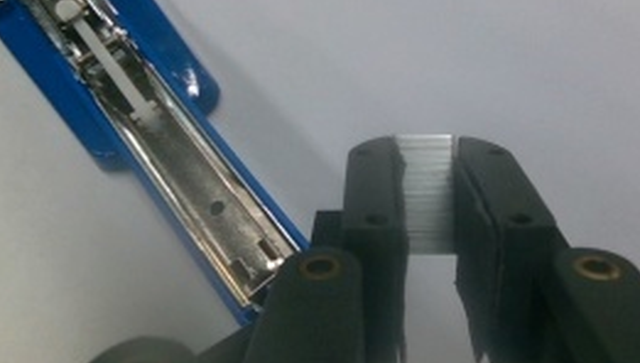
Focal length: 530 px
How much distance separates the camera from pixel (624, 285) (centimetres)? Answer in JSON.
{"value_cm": 6.2}
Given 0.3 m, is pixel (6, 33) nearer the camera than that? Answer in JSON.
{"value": true}
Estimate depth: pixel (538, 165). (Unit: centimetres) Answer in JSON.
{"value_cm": 17.3}
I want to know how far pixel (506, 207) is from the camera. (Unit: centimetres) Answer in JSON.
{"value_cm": 7.6}
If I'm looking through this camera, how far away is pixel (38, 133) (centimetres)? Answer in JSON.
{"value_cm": 20.6}
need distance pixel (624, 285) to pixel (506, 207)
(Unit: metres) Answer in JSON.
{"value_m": 0.019}
